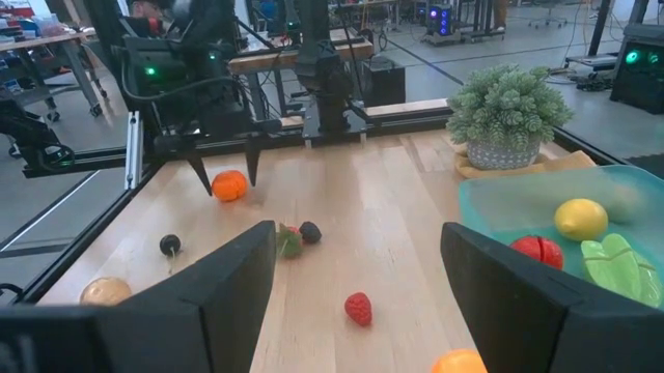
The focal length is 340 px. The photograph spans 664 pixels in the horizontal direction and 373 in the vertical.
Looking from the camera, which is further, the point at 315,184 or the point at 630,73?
the point at 630,73

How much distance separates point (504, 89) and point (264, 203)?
357 mm

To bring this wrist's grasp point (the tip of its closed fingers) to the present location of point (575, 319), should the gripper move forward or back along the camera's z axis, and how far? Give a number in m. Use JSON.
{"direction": "back", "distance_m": 0.053}

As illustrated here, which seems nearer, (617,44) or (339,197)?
(339,197)

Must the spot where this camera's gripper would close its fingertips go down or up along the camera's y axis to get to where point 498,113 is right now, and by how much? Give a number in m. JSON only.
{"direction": "up", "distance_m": 0.106}

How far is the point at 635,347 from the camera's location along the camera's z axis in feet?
0.154

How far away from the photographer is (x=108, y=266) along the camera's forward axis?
40.7 centimetres

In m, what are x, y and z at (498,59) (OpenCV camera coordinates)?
(2.036, -1.509, 4.047)

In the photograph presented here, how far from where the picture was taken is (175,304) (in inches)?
2.23

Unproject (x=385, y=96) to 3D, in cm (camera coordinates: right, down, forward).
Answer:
(41.6, -66.7, 257.8)

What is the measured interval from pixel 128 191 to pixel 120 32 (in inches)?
10.67

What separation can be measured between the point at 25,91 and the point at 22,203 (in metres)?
2.047

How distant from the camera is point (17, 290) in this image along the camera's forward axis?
1.227 feet

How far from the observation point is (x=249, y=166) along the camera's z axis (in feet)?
1.718

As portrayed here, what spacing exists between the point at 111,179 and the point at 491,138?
9.808ft

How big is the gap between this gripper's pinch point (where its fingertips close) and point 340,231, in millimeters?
313

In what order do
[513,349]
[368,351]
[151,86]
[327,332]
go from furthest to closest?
[151,86]
[327,332]
[368,351]
[513,349]

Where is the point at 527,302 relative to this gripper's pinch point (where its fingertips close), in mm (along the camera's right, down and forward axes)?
(29, 6, -42)

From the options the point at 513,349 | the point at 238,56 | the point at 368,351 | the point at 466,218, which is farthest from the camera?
the point at 238,56

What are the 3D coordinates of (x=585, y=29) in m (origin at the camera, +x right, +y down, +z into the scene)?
(3.223, -1.950, 4.190)

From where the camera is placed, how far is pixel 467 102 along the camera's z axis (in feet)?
1.456

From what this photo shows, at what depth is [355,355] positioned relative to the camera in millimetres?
274

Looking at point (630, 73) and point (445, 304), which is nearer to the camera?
point (445, 304)

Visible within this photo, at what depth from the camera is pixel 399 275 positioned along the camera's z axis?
345 mm

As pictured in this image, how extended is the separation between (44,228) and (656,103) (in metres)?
4.725

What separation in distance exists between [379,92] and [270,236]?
2.584 metres

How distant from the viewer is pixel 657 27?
2.753 metres
